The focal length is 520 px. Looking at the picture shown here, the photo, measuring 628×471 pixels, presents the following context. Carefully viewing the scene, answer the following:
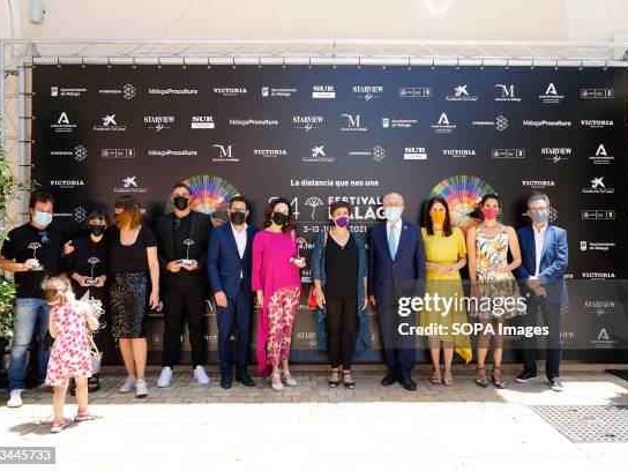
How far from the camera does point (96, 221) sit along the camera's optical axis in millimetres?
4797

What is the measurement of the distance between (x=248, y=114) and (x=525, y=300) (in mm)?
3379

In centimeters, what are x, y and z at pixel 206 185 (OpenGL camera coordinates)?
(-113, 52, -546)

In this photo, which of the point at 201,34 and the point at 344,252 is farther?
the point at 201,34

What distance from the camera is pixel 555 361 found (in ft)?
16.5

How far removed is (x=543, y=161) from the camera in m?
5.48

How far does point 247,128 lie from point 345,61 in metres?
1.26

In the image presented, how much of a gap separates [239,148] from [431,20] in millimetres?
2562

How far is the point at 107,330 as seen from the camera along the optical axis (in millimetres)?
5431

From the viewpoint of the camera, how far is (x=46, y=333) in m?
4.83

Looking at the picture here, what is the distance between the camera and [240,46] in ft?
18.7

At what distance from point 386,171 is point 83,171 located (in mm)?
3173

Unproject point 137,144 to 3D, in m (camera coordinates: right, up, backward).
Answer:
(-1.85, 0.95, -5.49)

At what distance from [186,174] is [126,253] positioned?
1.16m

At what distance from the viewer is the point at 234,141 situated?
5.48 metres

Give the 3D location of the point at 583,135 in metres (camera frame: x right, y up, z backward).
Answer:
(2.86, 1.06, -5.48)

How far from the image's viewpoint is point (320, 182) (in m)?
5.46

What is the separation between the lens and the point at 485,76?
5504 mm

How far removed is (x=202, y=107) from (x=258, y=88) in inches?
24.3
